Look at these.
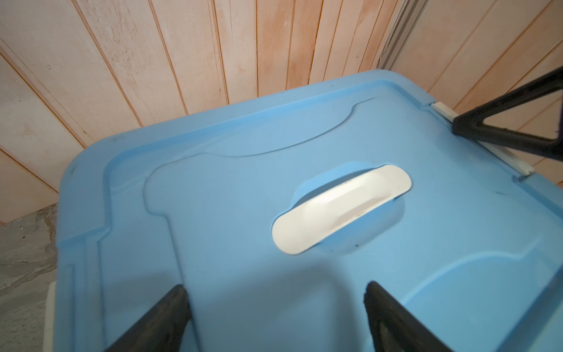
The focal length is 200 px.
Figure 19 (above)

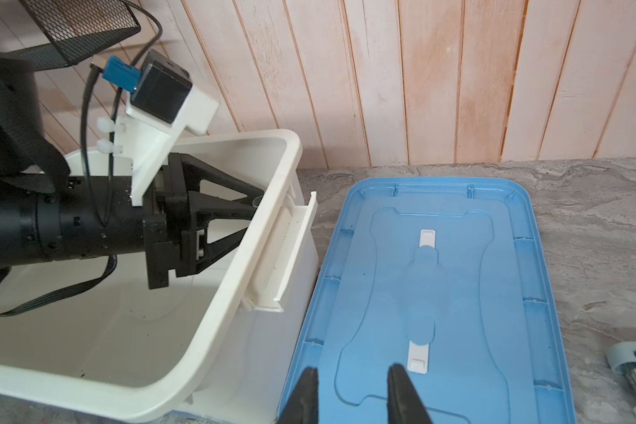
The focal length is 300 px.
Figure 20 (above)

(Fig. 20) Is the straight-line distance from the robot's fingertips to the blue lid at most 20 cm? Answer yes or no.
no
